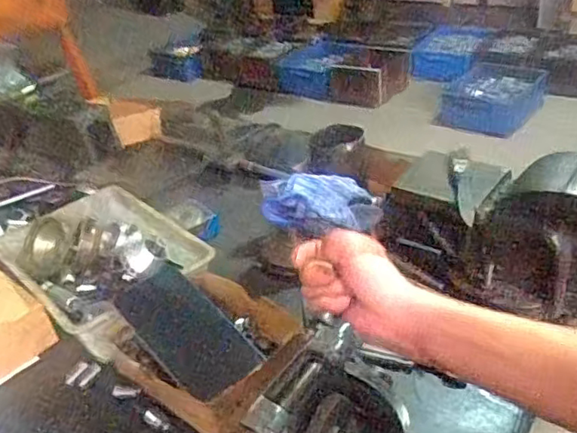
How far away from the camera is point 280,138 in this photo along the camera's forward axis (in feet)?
3.554

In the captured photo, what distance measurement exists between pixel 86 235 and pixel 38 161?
31.4cm

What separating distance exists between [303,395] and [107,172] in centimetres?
75.2

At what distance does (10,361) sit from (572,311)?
59.8 cm

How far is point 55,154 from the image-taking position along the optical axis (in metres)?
0.996

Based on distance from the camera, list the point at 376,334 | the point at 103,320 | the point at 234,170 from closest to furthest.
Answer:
1. the point at 376,334
2. the point at 103,320
3. the point at 234,170

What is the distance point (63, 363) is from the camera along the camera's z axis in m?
0.633

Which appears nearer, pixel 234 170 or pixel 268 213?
pixel 268 213

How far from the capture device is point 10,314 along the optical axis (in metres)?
0.637

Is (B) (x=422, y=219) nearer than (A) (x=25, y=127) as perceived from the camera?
Yes

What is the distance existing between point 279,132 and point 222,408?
0.663 metres

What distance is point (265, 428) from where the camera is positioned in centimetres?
32.7

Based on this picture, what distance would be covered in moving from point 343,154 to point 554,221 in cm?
34.4

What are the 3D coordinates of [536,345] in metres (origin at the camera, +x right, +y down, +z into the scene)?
(0.185, 0.096, 0.432)

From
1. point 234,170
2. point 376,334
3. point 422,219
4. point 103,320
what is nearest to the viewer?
point 376,334

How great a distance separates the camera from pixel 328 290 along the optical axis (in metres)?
0.467

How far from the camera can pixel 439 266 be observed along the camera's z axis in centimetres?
66.5

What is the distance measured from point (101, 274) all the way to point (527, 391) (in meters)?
0.524

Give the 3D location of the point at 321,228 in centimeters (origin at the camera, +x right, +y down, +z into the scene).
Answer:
(4.1, 1.4, 71.4)

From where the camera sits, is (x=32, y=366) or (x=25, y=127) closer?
(x=32, y=366)

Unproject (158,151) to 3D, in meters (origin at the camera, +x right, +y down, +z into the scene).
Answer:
(-0.222, -0.112, 1.014)

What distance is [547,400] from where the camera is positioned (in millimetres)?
424

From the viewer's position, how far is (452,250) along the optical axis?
2.120 feet
